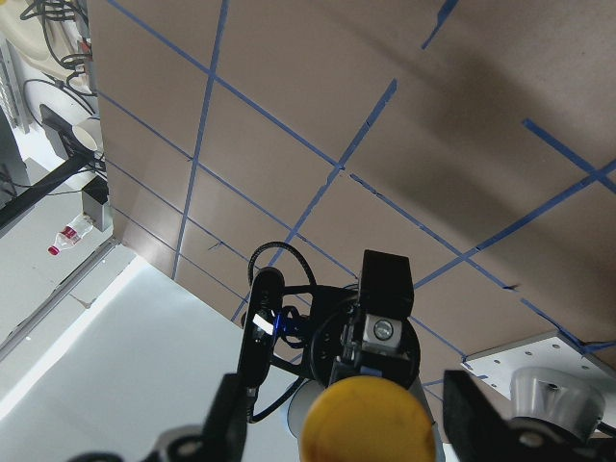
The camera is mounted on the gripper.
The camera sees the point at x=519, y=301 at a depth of 71 cm.
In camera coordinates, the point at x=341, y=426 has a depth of 17 cm.
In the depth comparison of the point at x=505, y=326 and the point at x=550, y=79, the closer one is the point at x=550, y=79.
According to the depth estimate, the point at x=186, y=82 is 73 cm from the camera.
